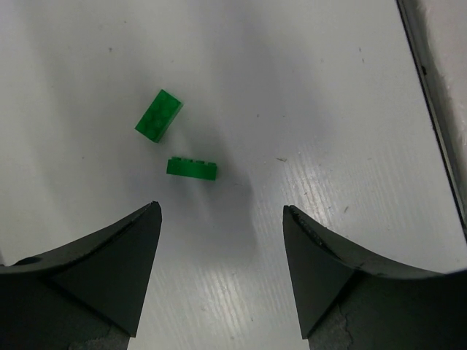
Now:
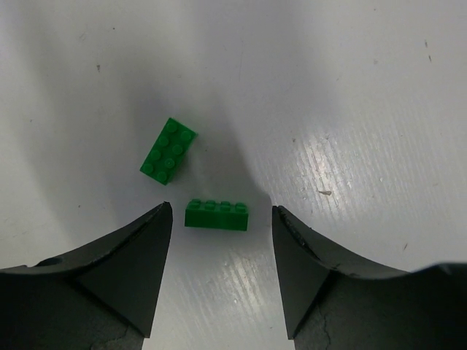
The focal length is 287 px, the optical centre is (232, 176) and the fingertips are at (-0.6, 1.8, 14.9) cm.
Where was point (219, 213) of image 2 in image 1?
[195, 165]
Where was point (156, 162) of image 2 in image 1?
[148, 122]
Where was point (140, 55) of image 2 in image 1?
[143, 42]
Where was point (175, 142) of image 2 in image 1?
[164, 108]
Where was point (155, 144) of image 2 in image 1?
[149, 109]
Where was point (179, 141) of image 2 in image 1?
[168, 107]
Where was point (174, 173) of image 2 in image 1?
[161, 132]
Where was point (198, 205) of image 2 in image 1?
[179, 158]
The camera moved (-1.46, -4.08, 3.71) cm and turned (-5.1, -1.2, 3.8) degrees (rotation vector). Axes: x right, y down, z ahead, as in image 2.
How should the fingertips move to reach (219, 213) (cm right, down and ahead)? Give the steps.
Match in image 1: (195, 165)
Lens distortion: small
Without the rotation = (195, 165) rotated by (5.1, 1.2, -3.8) degrees = (199, 142)
Disparity in y = 142 − 213 = -71 px
Pixels from centre = 142 − 176 = -34 px
Depth = (focal length × move down − pixels from centre × move ahead) ÷ disparity = (287 × (-4.08) − (-34) × 3.71) ÷ (-71) = (-1170.96 − (-126.14)) ÷ (-71) = -1044.82 ÷ (-71) = 14.7 cm
Right of the camera = (x − centre x) × depth ÷ focal length = (219 − 232) × 14.7 ÷ 287 = -0.7 cm
Down from the camera = (y − centre y) × depth ÷ focal length = (213 − 176) × 14.7 ÷ 287 = 1.9 cm
From the fingertips = (right, down, depth) − fingertips = (-0.7, 1.9, 14.7) − (-0.6, 1.8, 14.9) = (-0.1, 0.1, -0.2) cm
Would the fingertips close on that exact spot? yes
